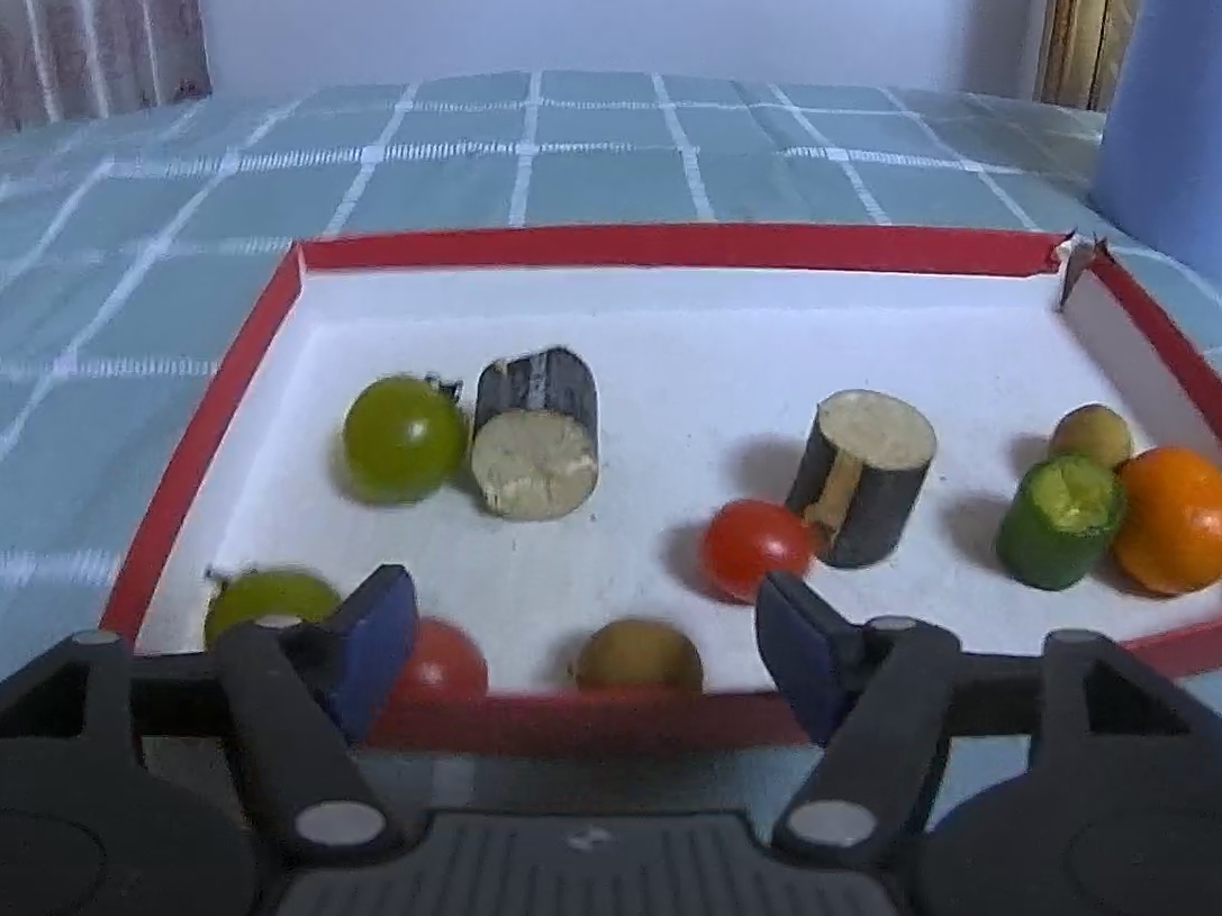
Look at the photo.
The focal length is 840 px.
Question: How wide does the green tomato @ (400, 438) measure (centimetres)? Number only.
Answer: 3.3

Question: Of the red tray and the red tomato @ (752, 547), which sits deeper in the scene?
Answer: red tray

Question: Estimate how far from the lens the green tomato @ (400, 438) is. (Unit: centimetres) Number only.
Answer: 21.4

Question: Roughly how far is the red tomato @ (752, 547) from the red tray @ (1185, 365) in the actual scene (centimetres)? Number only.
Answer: 18.4

